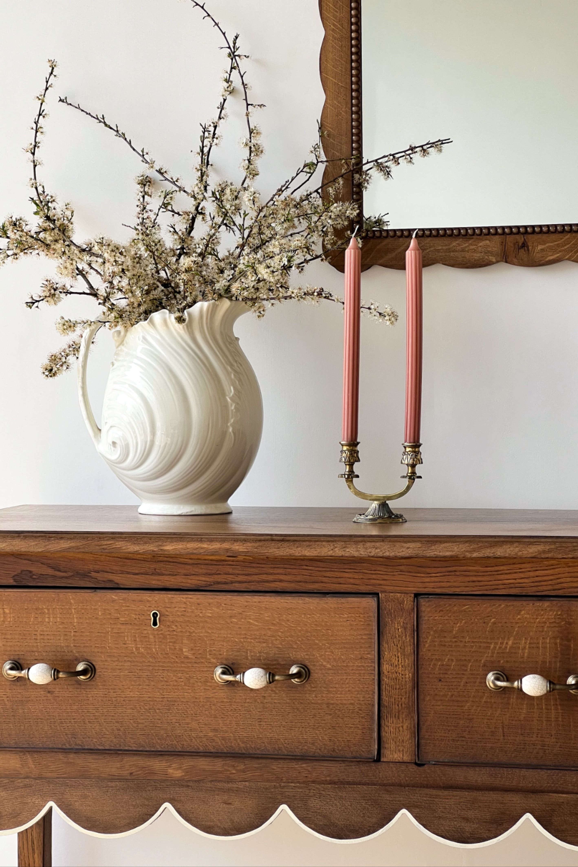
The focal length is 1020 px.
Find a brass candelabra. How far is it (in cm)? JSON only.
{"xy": [380, 499], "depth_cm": 118.0}
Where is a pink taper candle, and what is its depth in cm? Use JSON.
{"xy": [412, 342], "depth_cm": 112.5}
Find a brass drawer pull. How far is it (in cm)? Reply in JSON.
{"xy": [260, 676], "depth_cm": 103.8}
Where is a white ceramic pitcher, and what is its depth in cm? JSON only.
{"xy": [178, 409], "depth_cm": 126.1}
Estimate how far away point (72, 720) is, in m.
1.085
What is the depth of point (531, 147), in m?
1.486
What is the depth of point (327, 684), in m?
1.058
